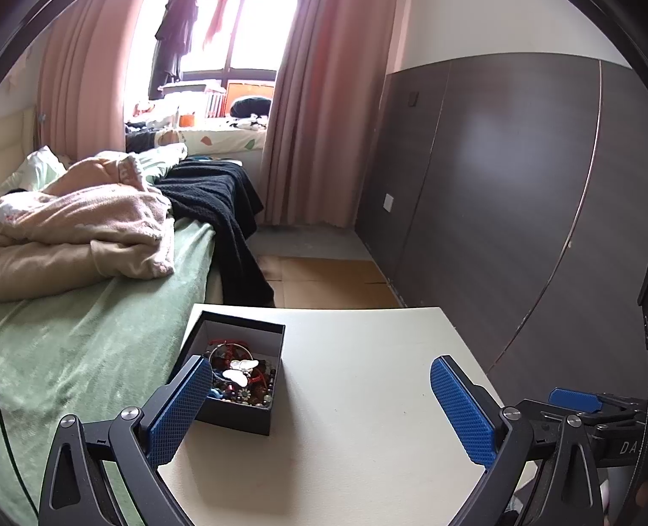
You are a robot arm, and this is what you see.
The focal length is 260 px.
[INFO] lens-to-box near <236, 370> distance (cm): 23.8
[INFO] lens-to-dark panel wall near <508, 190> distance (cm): 60.2
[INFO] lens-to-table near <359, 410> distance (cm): 25.6
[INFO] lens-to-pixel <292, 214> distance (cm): 160.9
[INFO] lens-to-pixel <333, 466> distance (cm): 19.2
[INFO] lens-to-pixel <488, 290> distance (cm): 67.5
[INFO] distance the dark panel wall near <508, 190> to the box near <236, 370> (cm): 79.6
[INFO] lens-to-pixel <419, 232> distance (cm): 106.8
